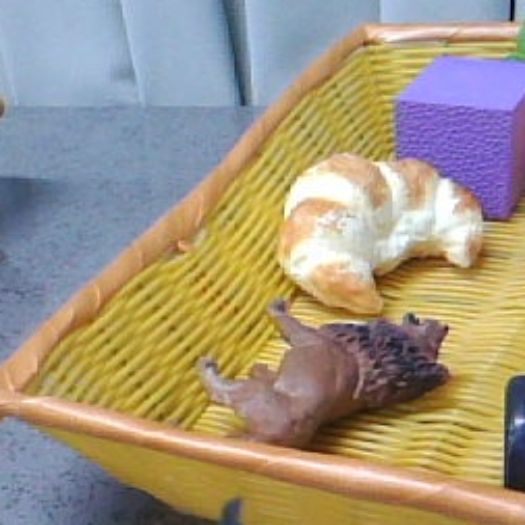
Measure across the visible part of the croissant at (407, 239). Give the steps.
True span ~ 9.5 cm
Endpoints: (281, 227), (480, 246)
Apparent span = sqrt((480 - 281)**2 + (246 - 227)**2) = 200 px
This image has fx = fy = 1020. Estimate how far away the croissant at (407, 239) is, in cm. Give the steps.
Distance from the camera = focal length * true span / apparent span = 1020 * 9.5 / 200 = 48.5 cm
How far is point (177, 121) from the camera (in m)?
0.758
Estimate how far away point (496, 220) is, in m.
0.523
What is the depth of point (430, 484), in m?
0.277
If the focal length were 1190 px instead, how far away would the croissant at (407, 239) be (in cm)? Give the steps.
Distance from the camera = focal length * true span / apparent span = 1190 * 9.5 / 200 = 56.5 cm
